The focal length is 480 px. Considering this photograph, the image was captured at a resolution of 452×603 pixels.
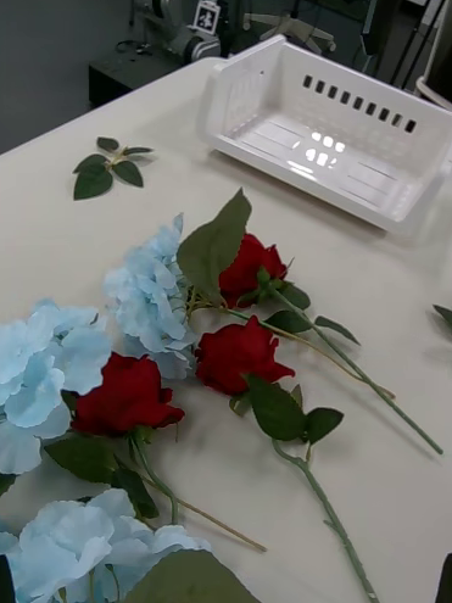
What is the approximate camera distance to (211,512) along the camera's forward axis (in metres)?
0.384

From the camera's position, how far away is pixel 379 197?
2.563 ft

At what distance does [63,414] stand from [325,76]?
0.791m

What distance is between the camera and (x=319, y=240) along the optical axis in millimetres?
679

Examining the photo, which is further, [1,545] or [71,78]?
[71,78]

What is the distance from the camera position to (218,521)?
37.8cm

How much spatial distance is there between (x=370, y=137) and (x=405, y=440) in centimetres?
59.7

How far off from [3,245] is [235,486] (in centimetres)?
37.4

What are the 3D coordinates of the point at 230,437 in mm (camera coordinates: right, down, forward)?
(5, 127, 435)

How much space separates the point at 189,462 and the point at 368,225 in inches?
18.87

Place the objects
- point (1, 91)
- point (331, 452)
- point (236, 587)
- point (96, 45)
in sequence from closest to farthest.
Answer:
1. point (236, 587)
2. point (331, 452)
3. point (1, 91)
4. point (96, 45)

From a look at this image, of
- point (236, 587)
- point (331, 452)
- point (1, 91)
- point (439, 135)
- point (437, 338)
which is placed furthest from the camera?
point (1, 91)

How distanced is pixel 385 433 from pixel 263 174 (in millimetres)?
457

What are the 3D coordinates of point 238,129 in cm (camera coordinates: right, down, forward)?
(2.1, -29.3, 83.8)

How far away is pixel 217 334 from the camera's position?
17.50 inches

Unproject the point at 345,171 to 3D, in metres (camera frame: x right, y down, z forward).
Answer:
(0.201, -0.219, 0.818)

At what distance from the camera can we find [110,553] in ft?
0.900

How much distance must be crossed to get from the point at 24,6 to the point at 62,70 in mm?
863

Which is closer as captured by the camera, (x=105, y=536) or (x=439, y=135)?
(x=105, y=536)

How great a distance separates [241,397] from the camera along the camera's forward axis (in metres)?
0.448

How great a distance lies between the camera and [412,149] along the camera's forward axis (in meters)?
0.853

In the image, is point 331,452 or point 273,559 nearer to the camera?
point 273,559

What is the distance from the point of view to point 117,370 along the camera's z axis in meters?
0.375
